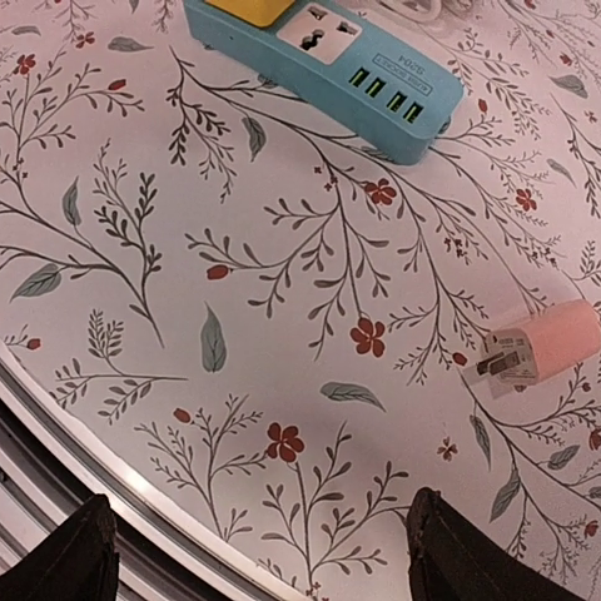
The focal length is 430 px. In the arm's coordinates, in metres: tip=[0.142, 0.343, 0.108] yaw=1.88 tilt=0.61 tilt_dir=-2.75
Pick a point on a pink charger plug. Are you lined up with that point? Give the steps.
Pink charger plug: at (531, 351)
Where the gripper would land if lowered vertically: (271, 448)
Error right in the picture ≈ 0.111 m
Error up in the picture ≈ 0.038 m
Picture right, in the arm's axes = (cos(yaw), sin(yaw)) = (cos(1.88), sin(1.88)) = (-0.304, 0.953)
Picture up, in the arm's axes = (-sin(yaw), cos(yaw)) = (-0.953, -0.304)
Move = error right × picture right + error up × picture up = 0.111 × (-0.304, 0.953) + 0.038 × (-0.953, -0.304) = (-0.070, 0.094) m
Target = tip + move = (0.142, 0.343) + (-0.070, 0.094) = (0.072, 0.437) m
Length of the move = √((-0.070)² + 0.094²) = 0.117 m
Lined up (within 0.02 m)? 0.117 ≥ 0.02, so no
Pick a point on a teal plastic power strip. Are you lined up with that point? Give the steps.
Teal plastic power strip: at (342, 63)
Where the gripper would land if lowered vertically: (271, 448)
Error right in the picture ≈ 0.041 m
Error up in the picture ≈ 0.182 m
Picture right, in the arm's axes = (cos(yaw), sin(yaw)) = (cos(1.88), sin(1.88)) = (-0.304, 0.953)
Picture up, in the arm's axes = (-sin(yaw), cos(yaw)) = (-0.953, -0.304)
Move = error right × picture right + error up × picture up = 0.041 × (-0.304, 0.953) + 0.182 × (-0.953, -0.304) = (-0.186, -0.016) m
Target = tip + move = (0.142, 0.343) + (-0.186, -0.016) = (-0.044, 0.327) m
Length of the move = √((-0.186)² + (-0.016)²) = 0.187 m
Lined up (within 0.02 m)? 0.187 ≥ 0.02, so no
